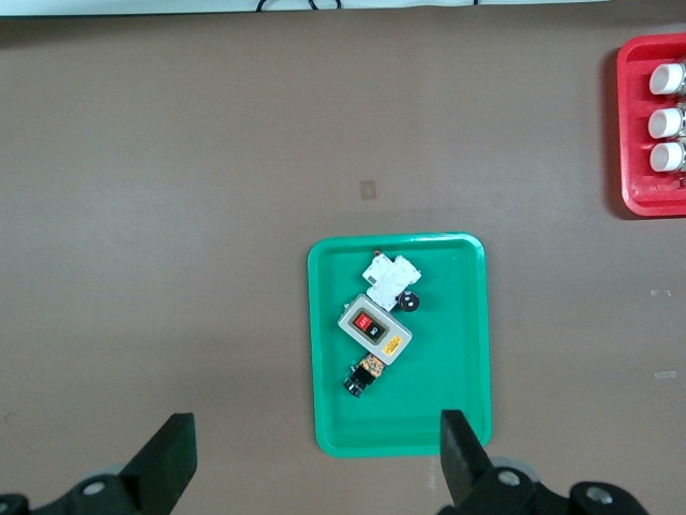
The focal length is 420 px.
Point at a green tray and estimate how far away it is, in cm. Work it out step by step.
Pixel: (442, 372)
Endpoints: (395, 235), (404, 454)
Size in the image = √((404 − 395)² + (454 − 235)²) = 219 px
Actual size ≈ 32.8 cm
Depth = focal length × actual size ÷ size in the image = 420 × 32.8 ÷ 219 = 62.9 cm
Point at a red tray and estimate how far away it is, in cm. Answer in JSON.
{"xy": [651, 193], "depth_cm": 62.8}
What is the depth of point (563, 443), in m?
0.642
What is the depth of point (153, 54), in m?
0.646
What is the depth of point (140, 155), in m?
0.650
